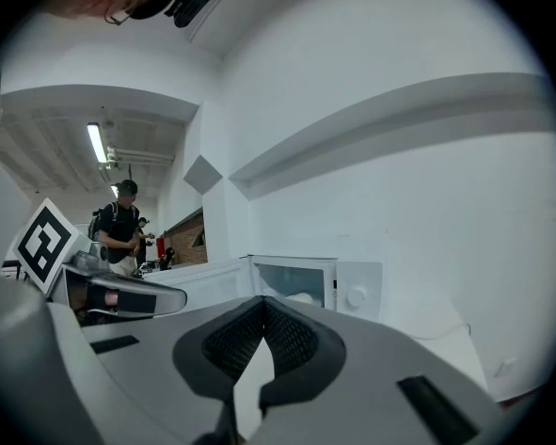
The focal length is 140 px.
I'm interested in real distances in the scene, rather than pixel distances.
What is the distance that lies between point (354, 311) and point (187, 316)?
1.069 feet

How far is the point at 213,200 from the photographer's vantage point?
3.112 ft

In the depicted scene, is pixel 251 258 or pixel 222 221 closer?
pixel 251 258

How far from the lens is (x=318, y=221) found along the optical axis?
0.64 meters

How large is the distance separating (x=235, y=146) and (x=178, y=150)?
86.80 inches

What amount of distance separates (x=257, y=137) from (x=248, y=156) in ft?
0.35

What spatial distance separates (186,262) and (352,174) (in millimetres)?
2726

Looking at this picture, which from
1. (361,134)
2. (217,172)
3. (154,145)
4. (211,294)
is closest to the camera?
(211,294)

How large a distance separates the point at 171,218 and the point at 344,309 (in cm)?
308.2

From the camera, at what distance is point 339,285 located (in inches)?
11.14

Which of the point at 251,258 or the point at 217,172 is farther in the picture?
the point at 217,172

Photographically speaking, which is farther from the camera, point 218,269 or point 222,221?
point 222,221

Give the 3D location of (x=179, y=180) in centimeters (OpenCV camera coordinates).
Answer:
(-155.9, -68.5, 191.7)

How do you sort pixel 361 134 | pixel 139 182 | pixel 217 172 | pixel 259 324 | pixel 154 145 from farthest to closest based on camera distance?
pixel 139 182 > pixel 154 145 > pixel 217 172 > pixel 361 134 > pixel 259 324

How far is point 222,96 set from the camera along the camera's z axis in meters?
0.91

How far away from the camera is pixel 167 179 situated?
8.864 feet

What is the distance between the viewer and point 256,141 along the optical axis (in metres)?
0.67

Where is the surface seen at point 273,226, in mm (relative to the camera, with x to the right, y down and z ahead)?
(-27, 22, 823)

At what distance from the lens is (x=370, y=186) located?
0.49m

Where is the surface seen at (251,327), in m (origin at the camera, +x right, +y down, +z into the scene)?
(-0.017, 0.072, 0.082)

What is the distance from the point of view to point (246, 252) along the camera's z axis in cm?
89.1

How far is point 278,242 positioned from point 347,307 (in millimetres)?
558

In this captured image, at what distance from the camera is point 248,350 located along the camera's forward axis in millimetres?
76
